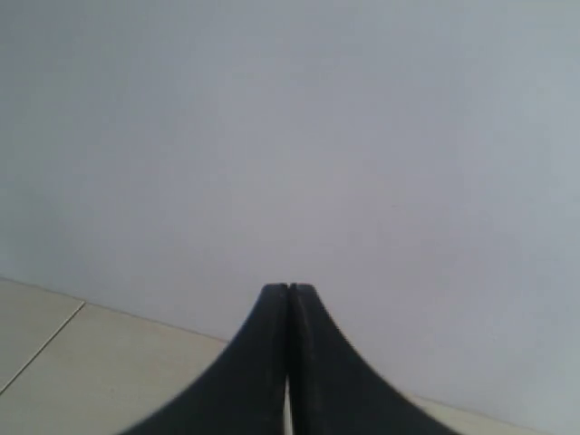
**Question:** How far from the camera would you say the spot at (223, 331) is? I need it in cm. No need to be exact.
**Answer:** 87 centimeters

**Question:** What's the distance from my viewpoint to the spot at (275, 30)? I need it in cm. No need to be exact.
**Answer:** 61 centimeters

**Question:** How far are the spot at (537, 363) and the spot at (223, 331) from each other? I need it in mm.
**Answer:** 588 millimeters

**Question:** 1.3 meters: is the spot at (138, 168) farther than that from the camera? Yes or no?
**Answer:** no

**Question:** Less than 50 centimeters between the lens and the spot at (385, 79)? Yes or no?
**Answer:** no

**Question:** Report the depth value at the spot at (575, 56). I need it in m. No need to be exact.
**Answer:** 0.59 meters

